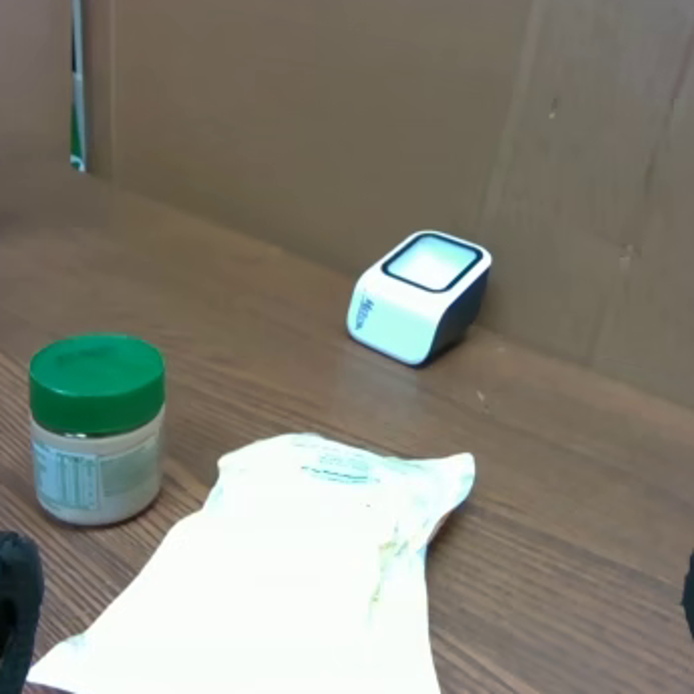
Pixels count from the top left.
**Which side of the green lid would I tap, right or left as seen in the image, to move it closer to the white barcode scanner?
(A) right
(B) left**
(B)

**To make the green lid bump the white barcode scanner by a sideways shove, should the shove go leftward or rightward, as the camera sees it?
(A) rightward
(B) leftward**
(A)

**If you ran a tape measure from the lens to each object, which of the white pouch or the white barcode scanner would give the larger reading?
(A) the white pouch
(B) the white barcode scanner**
(B)

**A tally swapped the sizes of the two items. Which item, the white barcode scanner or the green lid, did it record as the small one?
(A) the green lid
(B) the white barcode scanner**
(B)

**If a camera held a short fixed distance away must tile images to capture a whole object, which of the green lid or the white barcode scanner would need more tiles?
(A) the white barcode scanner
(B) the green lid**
(A)

